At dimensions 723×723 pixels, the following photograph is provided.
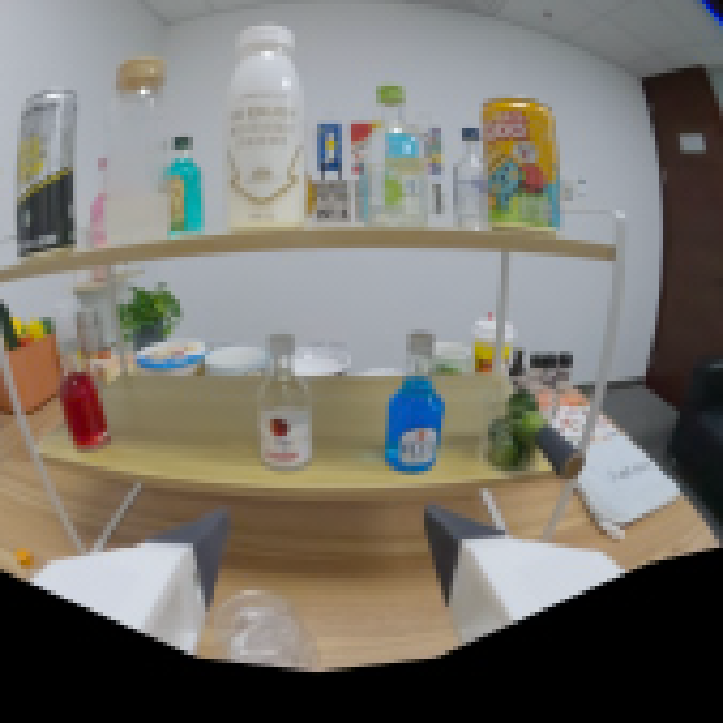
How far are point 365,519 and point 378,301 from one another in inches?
68.43

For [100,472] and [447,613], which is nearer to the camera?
[100,472]

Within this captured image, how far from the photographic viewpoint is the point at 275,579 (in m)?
0.332

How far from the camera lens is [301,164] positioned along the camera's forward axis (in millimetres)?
206

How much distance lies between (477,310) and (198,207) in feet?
6.617

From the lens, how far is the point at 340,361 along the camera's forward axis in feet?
2.316

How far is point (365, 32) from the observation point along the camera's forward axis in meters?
1.509

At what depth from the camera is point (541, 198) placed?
0.200 meters

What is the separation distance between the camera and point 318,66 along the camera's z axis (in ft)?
5.188

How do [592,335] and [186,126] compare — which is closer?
[186,126]

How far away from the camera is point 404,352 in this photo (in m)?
2.203

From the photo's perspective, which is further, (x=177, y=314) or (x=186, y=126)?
(x=186, y=126)

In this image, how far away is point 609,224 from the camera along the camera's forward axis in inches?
77.91

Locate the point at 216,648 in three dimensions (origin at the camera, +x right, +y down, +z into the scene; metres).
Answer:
(-0.118, 0.263, 0.240)

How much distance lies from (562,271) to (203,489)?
2.397m

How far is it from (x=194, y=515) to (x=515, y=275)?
7.004 feet

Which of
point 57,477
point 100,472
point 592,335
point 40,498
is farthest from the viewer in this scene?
point 592,335

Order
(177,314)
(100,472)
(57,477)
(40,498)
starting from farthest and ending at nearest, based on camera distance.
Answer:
(177,314) → (57,477) → (40,498) → (100,472)

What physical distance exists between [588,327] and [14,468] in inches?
111.86

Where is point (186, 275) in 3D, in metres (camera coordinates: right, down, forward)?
(-1.007, -0.490, 1.953)

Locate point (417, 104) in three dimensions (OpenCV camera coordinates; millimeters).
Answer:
(353, -1401, 1697)

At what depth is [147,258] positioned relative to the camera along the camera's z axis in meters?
0.191

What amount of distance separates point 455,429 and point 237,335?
1.968 metres
